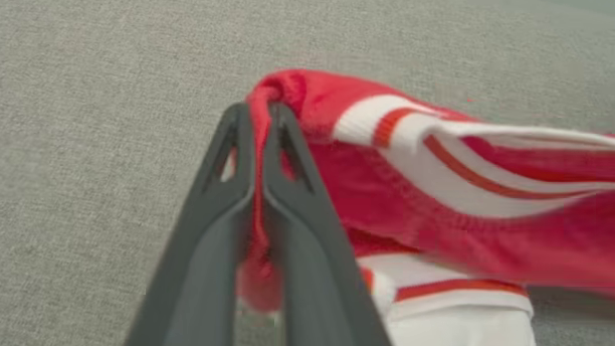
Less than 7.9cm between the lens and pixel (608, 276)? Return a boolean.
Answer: false
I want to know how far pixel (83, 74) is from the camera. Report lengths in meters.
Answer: About 0.253m.
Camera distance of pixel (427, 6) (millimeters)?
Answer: 364mm.
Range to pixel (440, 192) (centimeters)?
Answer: That's 15.0cm.
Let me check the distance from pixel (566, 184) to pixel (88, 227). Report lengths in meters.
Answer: That's roughly 0.176m.
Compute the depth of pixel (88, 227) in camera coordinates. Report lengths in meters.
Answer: 0.203m.
